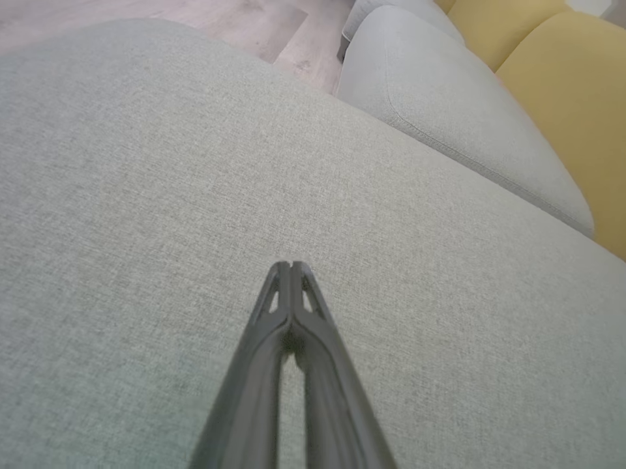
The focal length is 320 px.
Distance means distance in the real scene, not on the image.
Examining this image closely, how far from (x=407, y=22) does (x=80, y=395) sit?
4.402ft

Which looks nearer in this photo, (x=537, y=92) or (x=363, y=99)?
(x=363, y=99)

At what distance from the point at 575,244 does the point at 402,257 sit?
0.325m

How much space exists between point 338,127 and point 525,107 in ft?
3.788

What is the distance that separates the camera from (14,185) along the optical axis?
5.97 inches

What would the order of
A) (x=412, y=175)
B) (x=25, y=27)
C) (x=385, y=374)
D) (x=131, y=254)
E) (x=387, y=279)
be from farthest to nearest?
(x=25, y=27)
(x=412, y=175)
(x=387, y=279)
(x=385, y=374)
(x=131, y=254)

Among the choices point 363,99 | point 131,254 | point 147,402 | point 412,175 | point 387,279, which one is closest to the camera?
point 147,402

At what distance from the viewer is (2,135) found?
16.9cm

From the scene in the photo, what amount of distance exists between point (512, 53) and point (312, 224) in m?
1.646

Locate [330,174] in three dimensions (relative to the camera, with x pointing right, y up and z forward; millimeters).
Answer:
(14, 49, 266)

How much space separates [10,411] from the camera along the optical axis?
0.105m

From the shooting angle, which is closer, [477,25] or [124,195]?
[124,195]

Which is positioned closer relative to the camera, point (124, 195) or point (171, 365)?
point (171, 365)

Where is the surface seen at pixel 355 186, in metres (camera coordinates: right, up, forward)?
(0.034, 0.039, 0.269)

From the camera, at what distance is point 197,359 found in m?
0.141

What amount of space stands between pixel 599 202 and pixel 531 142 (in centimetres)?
22.0

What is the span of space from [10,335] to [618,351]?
44.2 cm

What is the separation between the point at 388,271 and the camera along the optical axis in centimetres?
22.3

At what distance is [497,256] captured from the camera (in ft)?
0.965

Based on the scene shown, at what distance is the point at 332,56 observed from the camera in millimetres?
1709

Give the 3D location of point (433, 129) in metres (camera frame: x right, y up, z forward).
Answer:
(0.216, 0.189, 0.594)

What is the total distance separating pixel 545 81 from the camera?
3.730 feet

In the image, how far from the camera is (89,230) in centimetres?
15.4
